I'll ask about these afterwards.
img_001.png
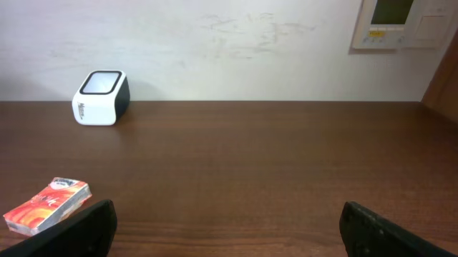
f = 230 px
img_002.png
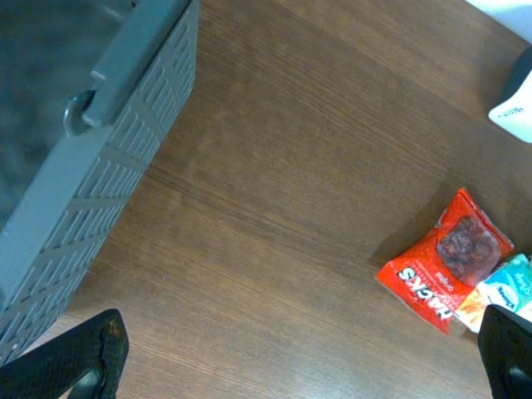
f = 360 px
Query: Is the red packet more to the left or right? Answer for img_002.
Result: Right.
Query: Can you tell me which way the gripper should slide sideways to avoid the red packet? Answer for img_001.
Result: Right.
